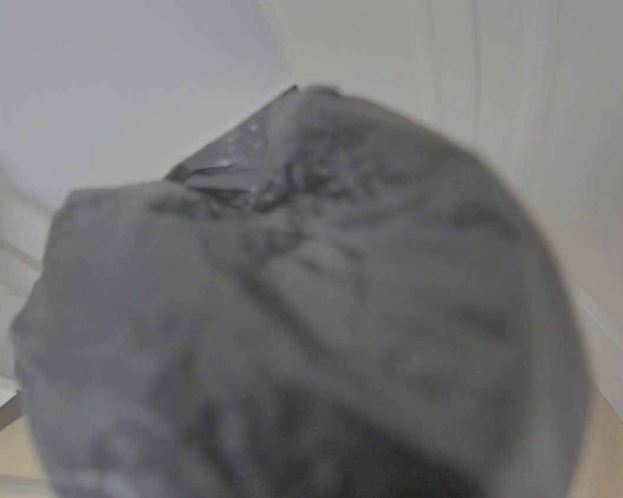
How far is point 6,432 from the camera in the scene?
0.54m

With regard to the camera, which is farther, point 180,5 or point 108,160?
point 108,160

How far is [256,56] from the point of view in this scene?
69.9cm

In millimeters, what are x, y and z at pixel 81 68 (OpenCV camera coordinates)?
(-463, -400, 466)

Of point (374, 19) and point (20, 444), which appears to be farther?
point (20, 444)

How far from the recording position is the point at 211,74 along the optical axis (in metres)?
0.66

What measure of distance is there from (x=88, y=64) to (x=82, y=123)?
139 millimetres

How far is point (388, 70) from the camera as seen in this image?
0.35 meters

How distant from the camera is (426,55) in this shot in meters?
0.29

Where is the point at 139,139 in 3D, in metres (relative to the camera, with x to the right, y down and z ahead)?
(-0.413, -0.281, 0.649)

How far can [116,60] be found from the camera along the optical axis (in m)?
0.51

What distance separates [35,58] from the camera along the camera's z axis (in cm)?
39.0

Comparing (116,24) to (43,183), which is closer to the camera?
(116,24)

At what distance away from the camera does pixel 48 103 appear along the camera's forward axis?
45.9cm

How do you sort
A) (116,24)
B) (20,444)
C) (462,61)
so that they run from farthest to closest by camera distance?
(20,444)
(116,24)
(462,61)

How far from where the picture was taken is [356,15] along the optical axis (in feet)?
1.04

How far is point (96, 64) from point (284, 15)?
416 mm

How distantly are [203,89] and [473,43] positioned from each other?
63.7 centimetres

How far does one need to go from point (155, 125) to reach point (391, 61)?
578 millimetres

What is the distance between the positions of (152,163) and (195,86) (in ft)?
0.75

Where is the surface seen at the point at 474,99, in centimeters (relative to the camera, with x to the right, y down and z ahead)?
(16.9, -14.7, 28.1)

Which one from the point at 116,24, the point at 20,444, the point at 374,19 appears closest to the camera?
the point at 374,19

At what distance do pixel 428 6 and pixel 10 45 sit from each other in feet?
2.37
